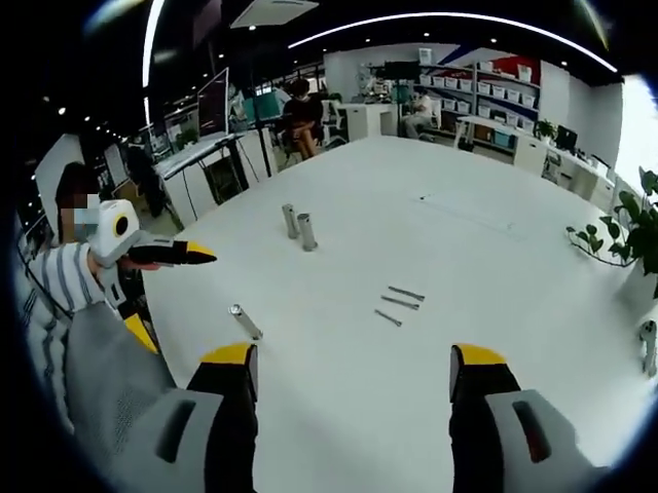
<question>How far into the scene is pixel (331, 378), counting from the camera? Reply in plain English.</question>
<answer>Measured from the camera, pixel (331, 378) is 20.8 cm away.</answer>
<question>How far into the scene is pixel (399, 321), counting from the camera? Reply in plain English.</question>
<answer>Measured from the camera, pixel (399, 321) is 25.4 cm away.</answer>
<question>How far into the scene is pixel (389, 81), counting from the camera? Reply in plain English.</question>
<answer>Measured from the camera, pixel (389, 81) is 330.7 cm away.</answer>
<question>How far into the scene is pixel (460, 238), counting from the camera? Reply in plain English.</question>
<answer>Measured from the camera, pixel (460, 238) is 36.0 cm away.</answer>
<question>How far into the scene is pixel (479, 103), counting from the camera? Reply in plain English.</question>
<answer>Measured from the camera, pixel (479, 103) is 318.3 cm away.</answer>
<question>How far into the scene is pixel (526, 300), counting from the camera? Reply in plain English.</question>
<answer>Measured from the camera, pixel (526, 300) is 24.0 cm away.</answer>
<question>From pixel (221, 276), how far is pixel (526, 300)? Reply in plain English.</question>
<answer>As the crow flies, pixel (221, 276) to pixel (526, 300) is 50.9 cm.</answer>
